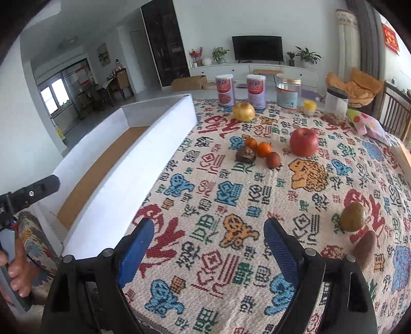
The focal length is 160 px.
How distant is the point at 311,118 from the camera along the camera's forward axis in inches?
16.11

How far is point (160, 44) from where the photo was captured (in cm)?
227.3

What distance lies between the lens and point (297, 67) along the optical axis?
1.80 meters

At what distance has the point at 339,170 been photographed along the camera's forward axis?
10.10 inches

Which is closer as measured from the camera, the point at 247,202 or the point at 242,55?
the point at 247,202

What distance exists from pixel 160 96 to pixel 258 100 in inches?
111.01

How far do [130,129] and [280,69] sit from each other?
8.385ft

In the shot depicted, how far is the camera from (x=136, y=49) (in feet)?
9.58

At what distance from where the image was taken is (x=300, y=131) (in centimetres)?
28.2

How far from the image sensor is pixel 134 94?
3521 millimetres

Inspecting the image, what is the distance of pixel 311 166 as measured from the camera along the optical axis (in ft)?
0.92

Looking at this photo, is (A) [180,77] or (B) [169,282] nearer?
(B) [169,282]

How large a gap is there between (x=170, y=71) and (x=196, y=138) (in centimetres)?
318.2

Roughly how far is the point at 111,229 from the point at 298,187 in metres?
0.33

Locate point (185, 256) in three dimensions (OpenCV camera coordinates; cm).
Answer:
(-3.2, 11.6, 20.7)

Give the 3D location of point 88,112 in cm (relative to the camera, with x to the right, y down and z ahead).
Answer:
(-356.1, -191.2, 343.7)

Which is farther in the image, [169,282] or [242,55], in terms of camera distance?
[242,55]

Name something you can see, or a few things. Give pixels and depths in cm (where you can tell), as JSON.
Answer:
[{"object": "pink bag", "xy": [370, 126]}, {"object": "small yellow cup", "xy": [309, 107], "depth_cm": 40.2}, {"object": "red apple", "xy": [304, 142], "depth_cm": 27.0}, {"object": "lidded container", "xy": [335, 102]}, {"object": "green-brown fruit", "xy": [353, 217]}, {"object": "yellow fruit", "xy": [243, 111], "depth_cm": 40.6}]
